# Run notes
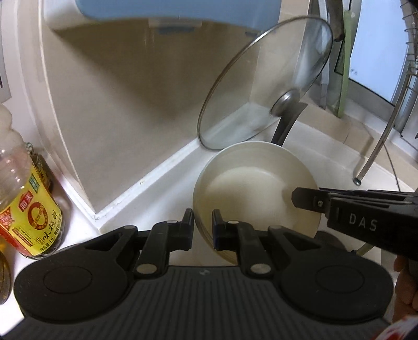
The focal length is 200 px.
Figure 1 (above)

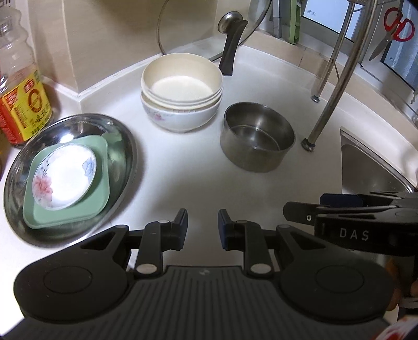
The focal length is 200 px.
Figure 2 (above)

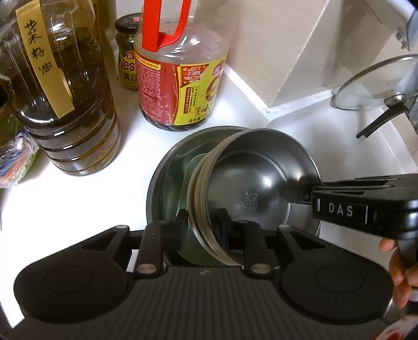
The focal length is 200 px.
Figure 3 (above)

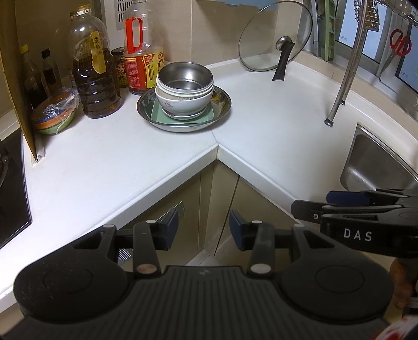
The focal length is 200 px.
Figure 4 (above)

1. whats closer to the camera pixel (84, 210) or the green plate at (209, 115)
pixel (84, 210)
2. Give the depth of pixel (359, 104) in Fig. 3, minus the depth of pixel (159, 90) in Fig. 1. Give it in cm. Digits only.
19.7
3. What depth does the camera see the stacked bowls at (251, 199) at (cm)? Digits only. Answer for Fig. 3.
18.2
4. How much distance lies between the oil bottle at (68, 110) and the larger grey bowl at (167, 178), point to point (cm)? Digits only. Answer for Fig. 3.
12.6
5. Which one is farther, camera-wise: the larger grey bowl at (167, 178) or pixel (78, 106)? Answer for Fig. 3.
larger grey bowl at (167, 178)
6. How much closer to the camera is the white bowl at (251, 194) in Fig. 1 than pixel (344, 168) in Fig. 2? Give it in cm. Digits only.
26.1
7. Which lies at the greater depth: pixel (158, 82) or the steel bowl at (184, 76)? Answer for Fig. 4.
steel bowl at (184, 76)
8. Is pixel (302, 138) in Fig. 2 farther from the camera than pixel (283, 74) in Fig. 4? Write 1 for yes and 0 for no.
0
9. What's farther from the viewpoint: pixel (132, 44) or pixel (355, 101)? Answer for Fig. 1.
pixel (355, 101)
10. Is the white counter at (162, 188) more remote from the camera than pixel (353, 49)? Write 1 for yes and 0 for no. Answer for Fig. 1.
0
